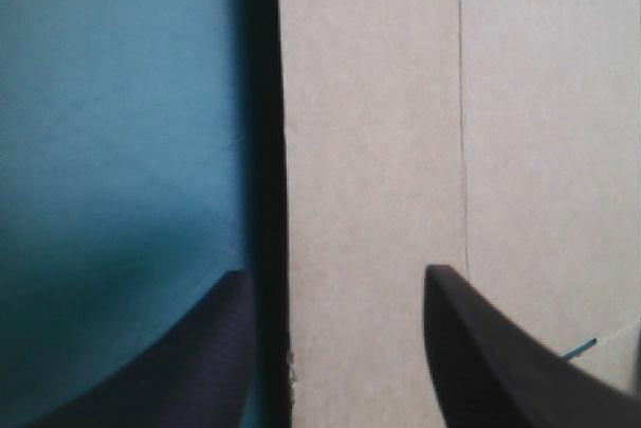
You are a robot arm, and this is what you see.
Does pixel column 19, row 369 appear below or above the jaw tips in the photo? below
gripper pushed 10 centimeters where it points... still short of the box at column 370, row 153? no
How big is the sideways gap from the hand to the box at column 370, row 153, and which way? right: 1 centimeter
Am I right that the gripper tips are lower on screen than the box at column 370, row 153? yes
